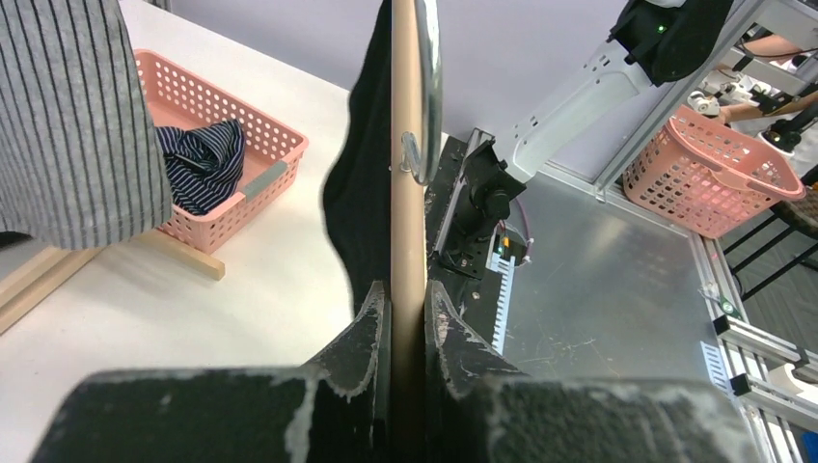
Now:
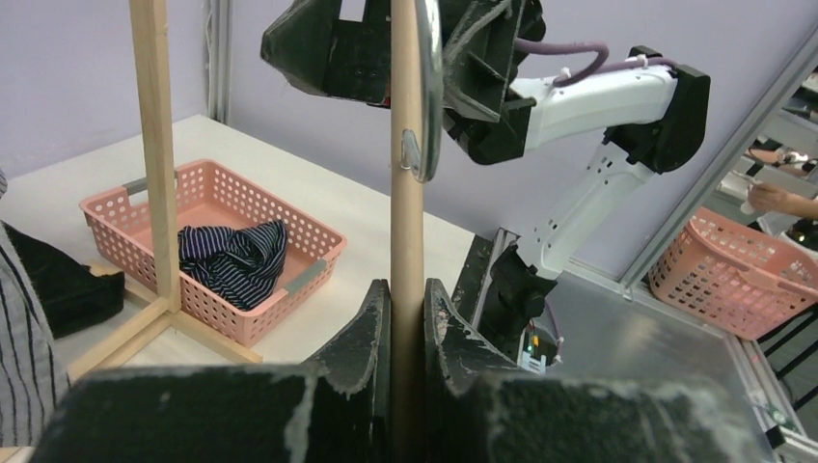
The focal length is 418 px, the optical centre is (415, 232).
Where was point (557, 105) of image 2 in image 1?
out of view
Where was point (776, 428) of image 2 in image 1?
[723, 317]
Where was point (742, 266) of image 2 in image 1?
[715, 166]
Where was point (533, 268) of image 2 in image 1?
[504, 163]
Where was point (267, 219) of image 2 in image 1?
[221, 118]
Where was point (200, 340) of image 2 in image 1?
[155, 247]
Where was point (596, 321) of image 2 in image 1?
[567, 223]
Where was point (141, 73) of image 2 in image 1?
out of view
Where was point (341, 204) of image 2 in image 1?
[305, 102]
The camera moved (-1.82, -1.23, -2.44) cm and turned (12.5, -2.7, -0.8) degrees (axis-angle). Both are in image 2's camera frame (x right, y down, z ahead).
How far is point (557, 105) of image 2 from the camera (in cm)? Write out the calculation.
Match in image 1: out of view, so can't triangulate
Depth ≈ 39.9 cm
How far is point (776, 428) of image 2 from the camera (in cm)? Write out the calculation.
Match in image 1: (723, 317)
Lens distortion: small
Corrected for the turn = (723, 317) rotated by (-12.5, 2.7, 0.8) degrees = (778, 429)
Parallax in x = 778 - 776 = 2 px, too small to triangulate
Depth ≈ 66.4 cm
